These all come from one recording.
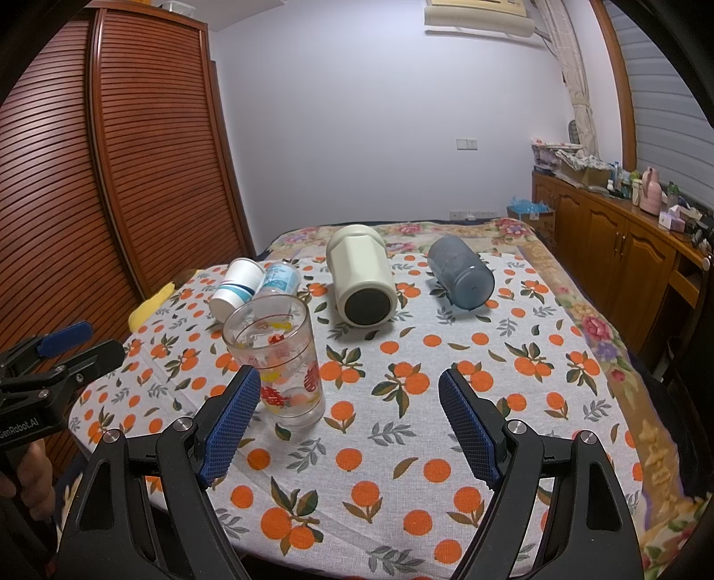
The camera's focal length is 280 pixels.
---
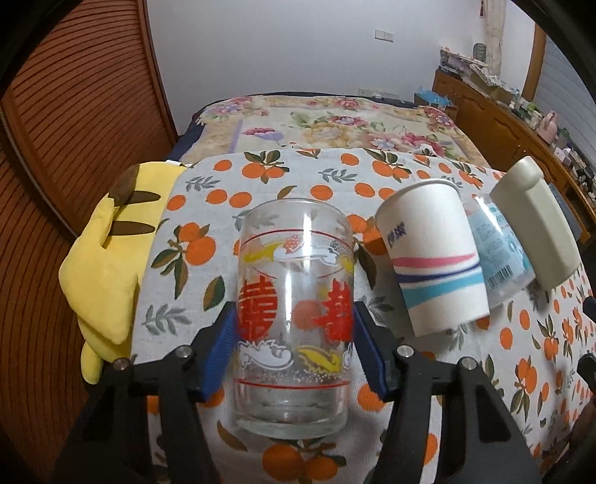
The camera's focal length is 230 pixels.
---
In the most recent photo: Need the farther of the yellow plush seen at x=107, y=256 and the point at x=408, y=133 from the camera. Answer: the point at x=408, y=133
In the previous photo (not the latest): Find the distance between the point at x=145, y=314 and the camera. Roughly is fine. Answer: 56 centimeters
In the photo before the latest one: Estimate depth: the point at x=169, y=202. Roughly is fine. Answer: 86 centimeters
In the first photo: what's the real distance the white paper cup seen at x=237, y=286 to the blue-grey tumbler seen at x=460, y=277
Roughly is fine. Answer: 30 centimeters
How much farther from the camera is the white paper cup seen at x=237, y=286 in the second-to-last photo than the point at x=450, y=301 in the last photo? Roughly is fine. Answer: 27 centimeters
